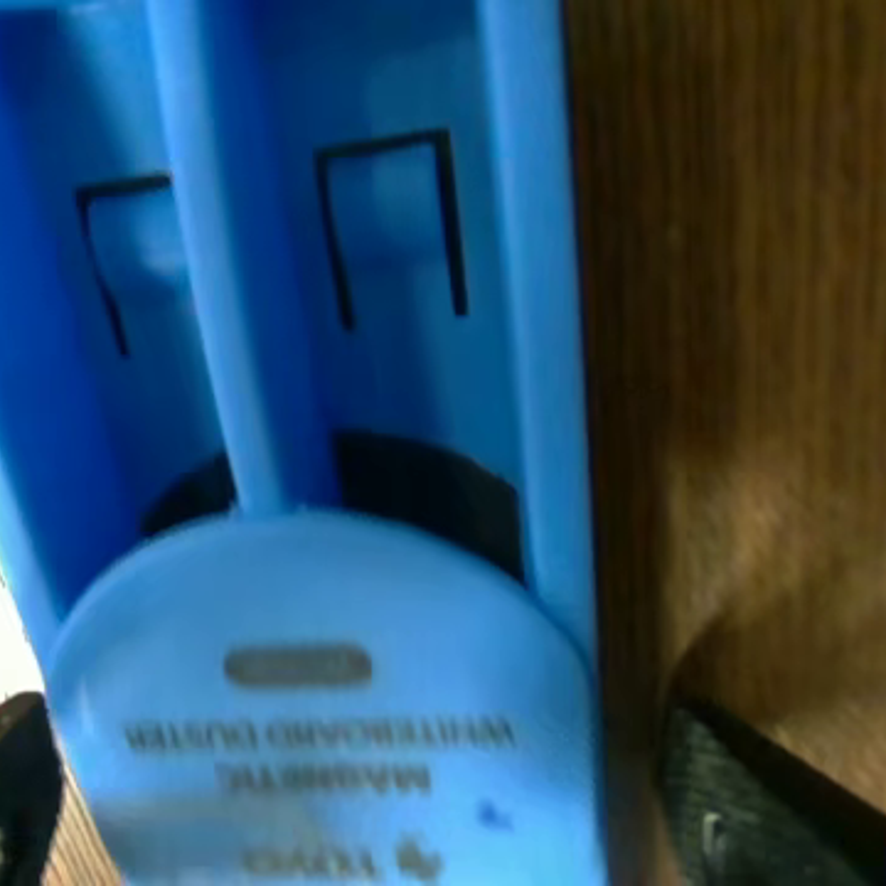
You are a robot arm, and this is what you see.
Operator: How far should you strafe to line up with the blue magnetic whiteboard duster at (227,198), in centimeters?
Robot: left 1.0 centimeters
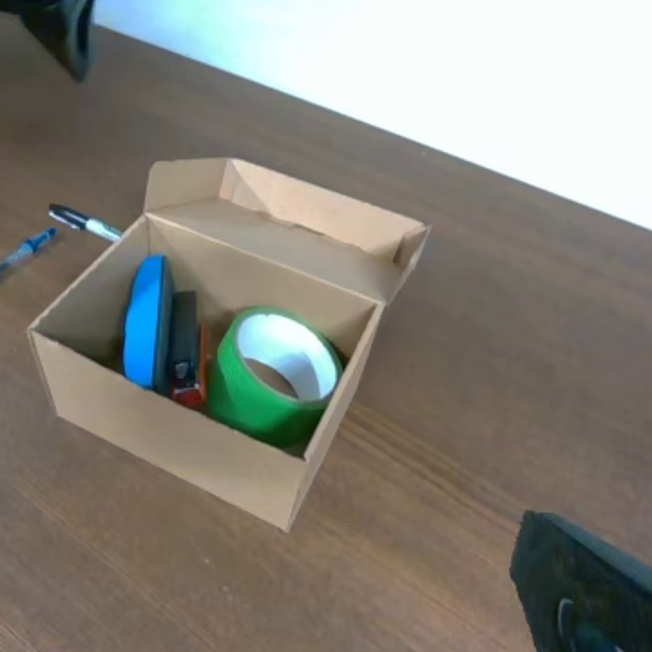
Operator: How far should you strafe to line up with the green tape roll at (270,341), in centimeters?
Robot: right 2.1 centimeters
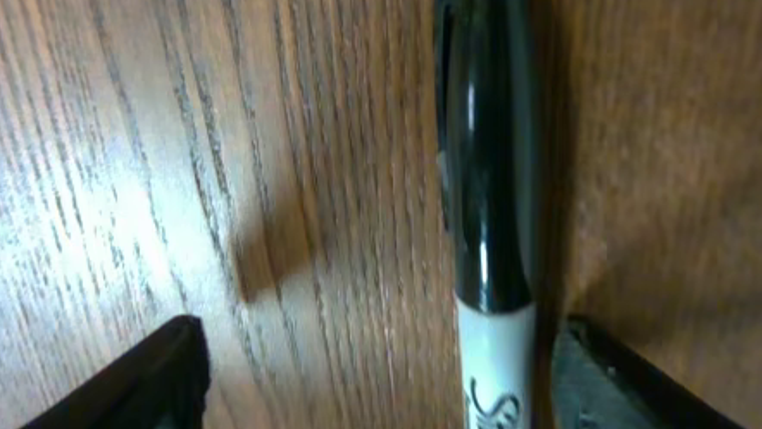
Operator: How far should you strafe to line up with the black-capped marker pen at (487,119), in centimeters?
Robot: right 1.4 centimeters
